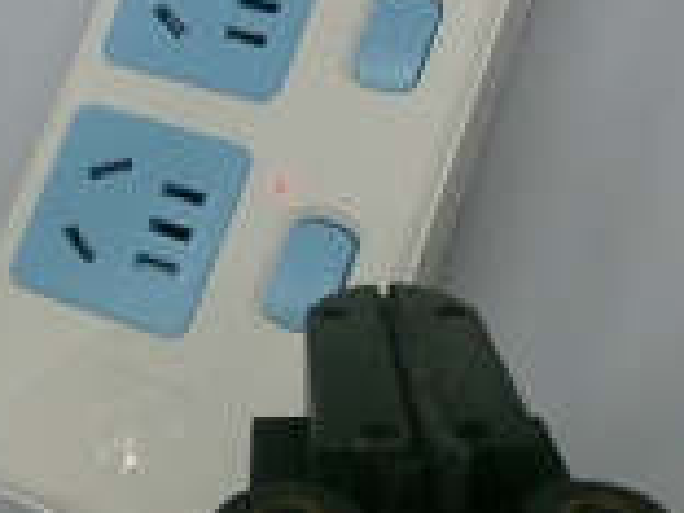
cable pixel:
No cable in view.
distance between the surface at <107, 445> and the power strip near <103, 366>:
0.5 inches.
